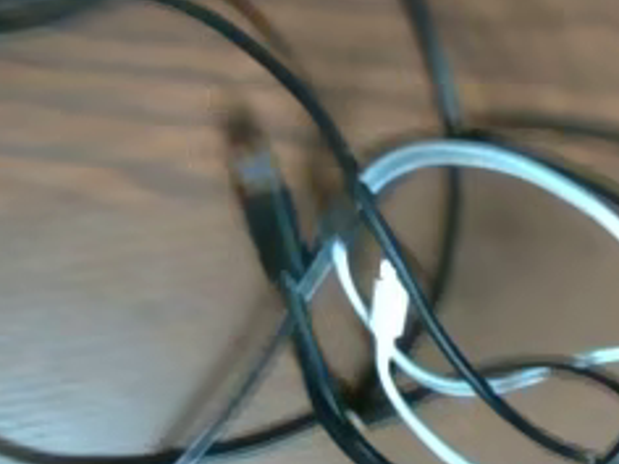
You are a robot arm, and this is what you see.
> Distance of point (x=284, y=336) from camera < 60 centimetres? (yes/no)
yes
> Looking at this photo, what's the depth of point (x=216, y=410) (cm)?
27.9 centimetres
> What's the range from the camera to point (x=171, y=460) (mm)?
274 millimetres
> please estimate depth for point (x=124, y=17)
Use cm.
26.6 centimetres
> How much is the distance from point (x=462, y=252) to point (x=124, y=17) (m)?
0.139 metres
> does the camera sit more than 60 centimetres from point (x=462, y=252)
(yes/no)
no
